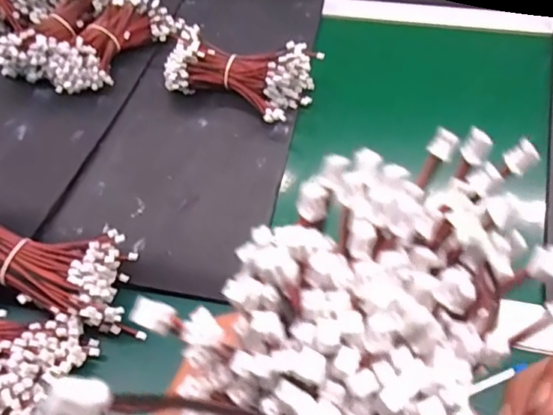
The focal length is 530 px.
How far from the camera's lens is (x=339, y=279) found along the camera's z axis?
0.12 m

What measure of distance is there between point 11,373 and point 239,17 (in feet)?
1.70

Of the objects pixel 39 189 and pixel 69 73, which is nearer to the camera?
pixel 39 189

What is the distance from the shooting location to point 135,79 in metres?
0.62

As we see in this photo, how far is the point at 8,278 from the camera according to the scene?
41.6 cm

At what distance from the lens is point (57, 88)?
0.59 metres

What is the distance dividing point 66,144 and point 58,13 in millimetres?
190

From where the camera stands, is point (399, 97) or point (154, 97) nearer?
point (154, 97)

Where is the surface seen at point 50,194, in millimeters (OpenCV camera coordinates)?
(-212, -12, 497)

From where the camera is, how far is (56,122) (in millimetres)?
569

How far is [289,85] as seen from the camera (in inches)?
22.78

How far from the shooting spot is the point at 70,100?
59.5 cm

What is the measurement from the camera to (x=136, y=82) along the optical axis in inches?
24.39

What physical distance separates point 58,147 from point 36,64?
0.11 m

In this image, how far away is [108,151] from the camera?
1.788 feet

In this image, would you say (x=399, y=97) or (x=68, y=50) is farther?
(x=399, y=97)

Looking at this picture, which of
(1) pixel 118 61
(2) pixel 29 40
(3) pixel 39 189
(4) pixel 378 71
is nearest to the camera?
(3) pixel 39 189

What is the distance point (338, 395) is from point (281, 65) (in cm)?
47.4

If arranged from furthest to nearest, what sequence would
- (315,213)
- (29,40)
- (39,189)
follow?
(29,40) > (39,189) > (315,213)

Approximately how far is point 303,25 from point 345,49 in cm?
27.5

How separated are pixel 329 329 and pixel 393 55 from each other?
90.5 centimetres

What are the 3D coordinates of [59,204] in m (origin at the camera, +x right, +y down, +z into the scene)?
(-0.201, -0.002, 0.491)

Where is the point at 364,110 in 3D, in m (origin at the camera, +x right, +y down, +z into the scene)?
(0.165, -0.182, 0.995)
